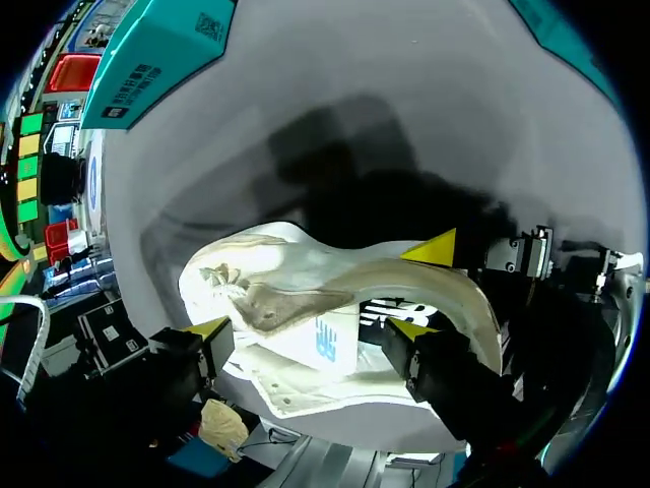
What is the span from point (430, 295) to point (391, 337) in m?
0.027

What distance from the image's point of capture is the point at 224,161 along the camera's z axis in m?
0.211

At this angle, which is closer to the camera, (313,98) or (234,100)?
(313,98)

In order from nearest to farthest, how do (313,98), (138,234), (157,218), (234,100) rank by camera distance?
(313,98) → (234,100) → (157,218) → (138,234)

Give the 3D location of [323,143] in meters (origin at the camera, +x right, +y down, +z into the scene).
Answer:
(0.005, -0.085, 0.170)

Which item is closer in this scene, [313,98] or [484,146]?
[484,146]

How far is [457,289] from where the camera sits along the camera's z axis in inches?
3.57

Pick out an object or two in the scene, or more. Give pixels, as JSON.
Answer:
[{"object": "tongue", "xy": [327, 340]}]

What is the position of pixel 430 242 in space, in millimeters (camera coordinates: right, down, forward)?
(67, 0, 116)

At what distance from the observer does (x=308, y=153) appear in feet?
0.579

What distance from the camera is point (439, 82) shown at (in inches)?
4.71

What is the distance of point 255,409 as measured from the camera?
0.315 meters

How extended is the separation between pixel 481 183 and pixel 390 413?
0.282 metres

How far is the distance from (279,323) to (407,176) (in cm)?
13.8

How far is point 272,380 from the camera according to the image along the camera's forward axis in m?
0.117

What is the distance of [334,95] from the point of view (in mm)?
156

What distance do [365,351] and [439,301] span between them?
0.262 feet

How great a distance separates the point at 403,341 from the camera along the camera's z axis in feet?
0.259
